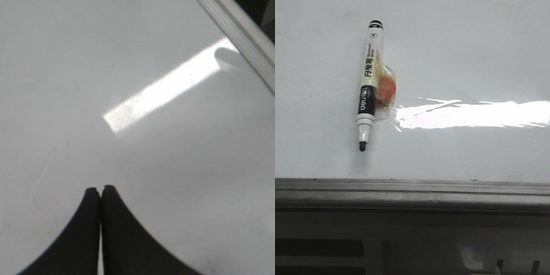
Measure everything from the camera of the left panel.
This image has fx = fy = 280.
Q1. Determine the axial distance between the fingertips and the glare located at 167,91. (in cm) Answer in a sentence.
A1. Counting only the direction the gripper points, the glare located at 167,91 is ahead of the jaw tips by 14.4 cm.

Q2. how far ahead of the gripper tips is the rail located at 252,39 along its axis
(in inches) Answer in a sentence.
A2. Depth-wise, along the approach, the rail located at 252,39 lies in front of the fingers by 5.5 in.

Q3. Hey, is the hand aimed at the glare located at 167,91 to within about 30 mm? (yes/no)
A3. No.

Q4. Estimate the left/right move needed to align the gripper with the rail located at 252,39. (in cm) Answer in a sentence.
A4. The horizontal offset in the image from the tool tip to the rail located at 252,39 is 12.3 cm to the right.

